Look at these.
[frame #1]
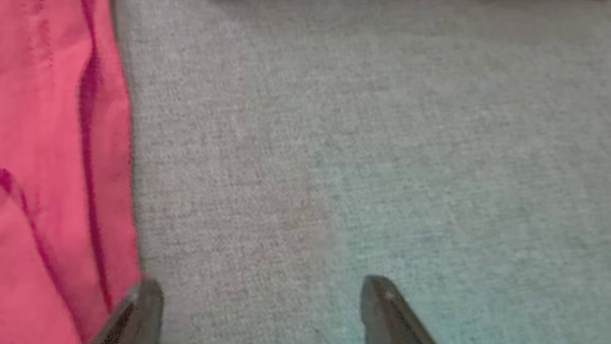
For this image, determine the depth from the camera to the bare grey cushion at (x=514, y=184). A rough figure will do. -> About 14cm
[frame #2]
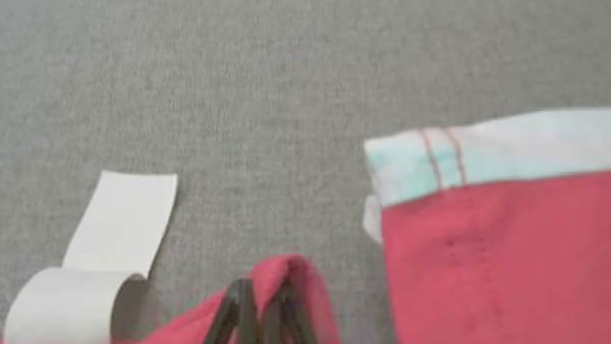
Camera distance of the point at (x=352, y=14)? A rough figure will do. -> About 19cm
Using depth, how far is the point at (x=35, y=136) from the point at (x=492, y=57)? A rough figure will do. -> About 15cm
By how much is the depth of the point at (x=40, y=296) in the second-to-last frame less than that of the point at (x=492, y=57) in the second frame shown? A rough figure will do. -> 9cm
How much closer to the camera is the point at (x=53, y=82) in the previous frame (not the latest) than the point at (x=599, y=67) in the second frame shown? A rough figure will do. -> 4cm
